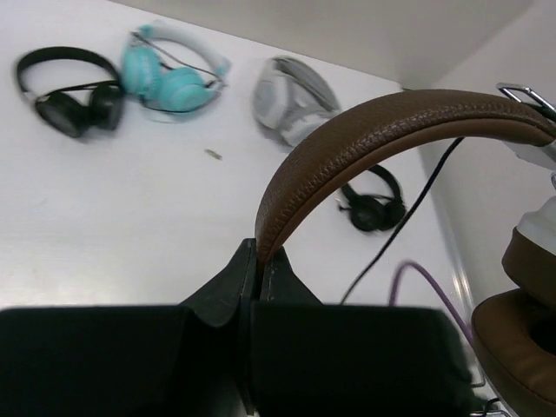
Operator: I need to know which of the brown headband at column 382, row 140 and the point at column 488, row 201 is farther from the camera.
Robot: point at column 488, row 201
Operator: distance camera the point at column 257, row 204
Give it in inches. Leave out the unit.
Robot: 24.7
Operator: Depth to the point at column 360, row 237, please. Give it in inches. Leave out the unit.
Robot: 27.7
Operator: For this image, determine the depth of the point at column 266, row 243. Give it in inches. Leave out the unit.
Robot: 4.6
